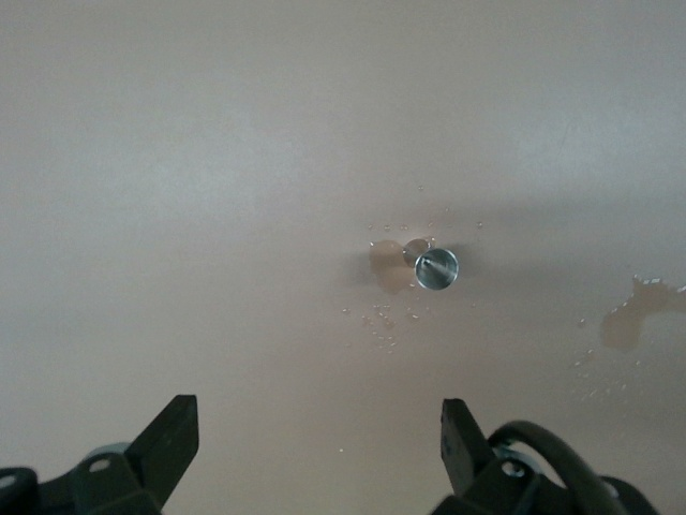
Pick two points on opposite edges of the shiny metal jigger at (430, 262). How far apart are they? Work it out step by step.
Real span ≈ 4.4 cm
Endpoints: (415, 273), (448, 251)
Span in pixels = √((448 − 415)² + (273 − 251)²) = 40 px
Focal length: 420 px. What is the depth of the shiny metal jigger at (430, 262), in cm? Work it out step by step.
Depth = focal length × real span / span in pixels = 420 × 4.4 / 40 = 46.2 cm
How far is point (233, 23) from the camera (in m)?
0.526
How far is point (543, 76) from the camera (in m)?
0.535
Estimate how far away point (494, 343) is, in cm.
59.7
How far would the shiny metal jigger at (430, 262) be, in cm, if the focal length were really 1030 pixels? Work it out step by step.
Depth = focal length × real span / span in pixels = 1030 × 4.4 / 40 = 113.3 cm
